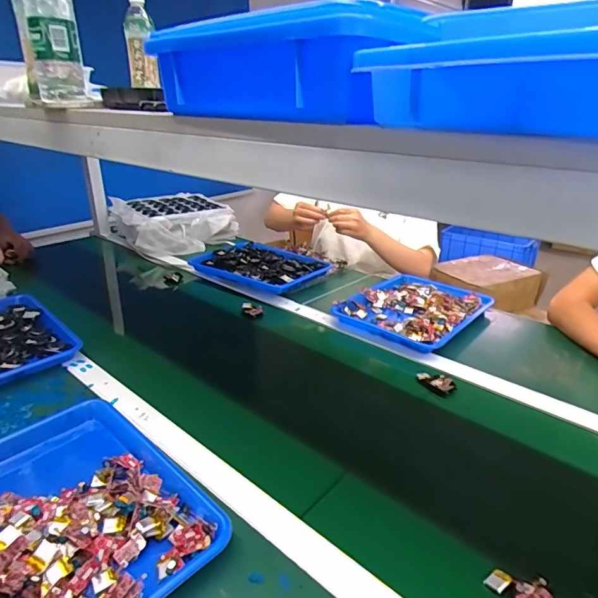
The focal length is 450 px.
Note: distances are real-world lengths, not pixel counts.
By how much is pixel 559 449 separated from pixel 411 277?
0.529 m

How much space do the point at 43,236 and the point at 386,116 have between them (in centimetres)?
193.7

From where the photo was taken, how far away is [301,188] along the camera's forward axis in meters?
0.359

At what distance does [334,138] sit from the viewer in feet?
1.063

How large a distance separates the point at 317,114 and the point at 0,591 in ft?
1.602

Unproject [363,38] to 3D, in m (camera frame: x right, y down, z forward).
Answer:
(0.041, -0.165, 0.282)

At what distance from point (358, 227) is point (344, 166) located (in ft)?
2.624

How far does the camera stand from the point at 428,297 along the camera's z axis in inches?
39.00

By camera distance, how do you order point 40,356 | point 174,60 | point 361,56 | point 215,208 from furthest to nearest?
point 215,208
point 40,356
point 174,60
point 361,56

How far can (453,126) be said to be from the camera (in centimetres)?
25.8

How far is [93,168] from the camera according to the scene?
1.308 m

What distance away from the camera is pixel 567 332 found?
34.14 inches

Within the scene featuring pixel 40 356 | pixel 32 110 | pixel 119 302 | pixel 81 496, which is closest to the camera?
pixel 81 496

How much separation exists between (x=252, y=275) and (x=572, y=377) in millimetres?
690

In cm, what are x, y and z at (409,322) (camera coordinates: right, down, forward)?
(21.5, 4.5, 86.3)

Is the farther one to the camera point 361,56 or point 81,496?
point 81,496

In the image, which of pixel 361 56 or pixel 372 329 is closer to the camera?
pixel 361 56

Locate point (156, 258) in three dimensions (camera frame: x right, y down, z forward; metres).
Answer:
(-0.416, -0.117, 1.298)

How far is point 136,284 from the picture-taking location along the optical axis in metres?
1.394

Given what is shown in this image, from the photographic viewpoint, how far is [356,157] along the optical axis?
319 mm

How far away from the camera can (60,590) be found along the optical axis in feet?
1.287

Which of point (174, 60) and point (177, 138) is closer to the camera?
point (174, 60)

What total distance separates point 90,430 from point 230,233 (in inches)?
34.69
